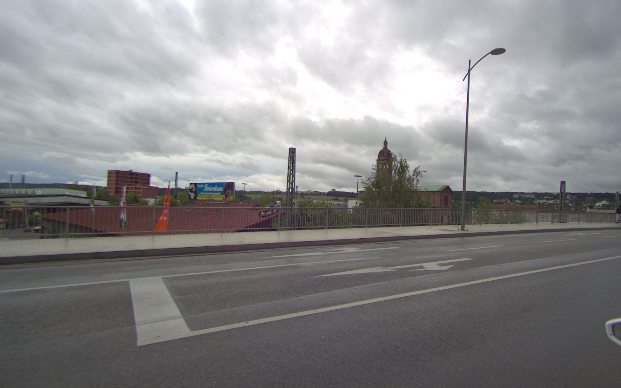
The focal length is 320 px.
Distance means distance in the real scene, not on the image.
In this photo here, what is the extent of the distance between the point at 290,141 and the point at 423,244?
1492cm

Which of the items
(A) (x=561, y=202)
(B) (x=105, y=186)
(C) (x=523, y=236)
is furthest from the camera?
(A) (x=561, y=202)

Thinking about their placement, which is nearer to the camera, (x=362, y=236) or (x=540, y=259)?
(x=540, y=259)

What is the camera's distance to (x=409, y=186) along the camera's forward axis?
2735 cm

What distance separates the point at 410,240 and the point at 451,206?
39.0 feet

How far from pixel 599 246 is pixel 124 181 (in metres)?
32.1

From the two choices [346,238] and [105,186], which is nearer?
[346,238]

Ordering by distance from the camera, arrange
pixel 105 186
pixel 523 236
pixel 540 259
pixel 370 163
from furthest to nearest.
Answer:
1. pixel 370 163
2. pixel 523 236
3. pixel 105 186
4. pixel 540 259

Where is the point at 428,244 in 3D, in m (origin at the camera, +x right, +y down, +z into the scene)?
(3.04, 1.23, 8.40)

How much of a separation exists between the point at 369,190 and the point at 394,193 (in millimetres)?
2253

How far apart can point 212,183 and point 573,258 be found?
34834mm

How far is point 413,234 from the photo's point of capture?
11691 millimetres

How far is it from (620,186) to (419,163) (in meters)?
18.4

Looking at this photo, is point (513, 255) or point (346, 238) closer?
point (513, 255)

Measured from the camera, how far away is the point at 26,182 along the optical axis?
31.5 ft

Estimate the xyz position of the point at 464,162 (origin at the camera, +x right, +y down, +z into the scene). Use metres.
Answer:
(7.94, -1.71, 16.63)

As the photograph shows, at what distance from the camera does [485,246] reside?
840cm

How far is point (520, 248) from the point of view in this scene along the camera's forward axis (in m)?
8.51

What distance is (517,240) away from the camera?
10909 mm

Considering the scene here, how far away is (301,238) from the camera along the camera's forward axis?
884cm

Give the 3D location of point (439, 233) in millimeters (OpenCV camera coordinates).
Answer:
(4898, 1403, 12326)

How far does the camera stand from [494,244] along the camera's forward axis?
9.02 metres

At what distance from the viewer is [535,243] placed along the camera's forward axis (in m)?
9.82
